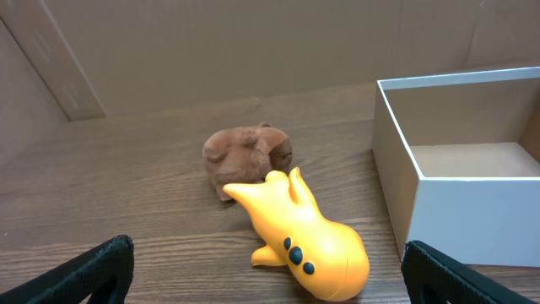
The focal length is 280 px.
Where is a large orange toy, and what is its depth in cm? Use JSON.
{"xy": [315, 245], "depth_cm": 20.4}
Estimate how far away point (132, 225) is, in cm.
34.3
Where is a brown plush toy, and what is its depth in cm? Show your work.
Pixel: (246, 151)
Opposite edges: (208, 174), (283, 133)
Apparent span = √((283 − 208)² + (174 − 133)²) = 85 px
Physical span ≈ 10.5 cm
Distance = focal length × physical span / apparent span = 280 × 10.5 / 85 = 34.6 cm
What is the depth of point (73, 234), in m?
0.345
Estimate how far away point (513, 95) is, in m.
0.318
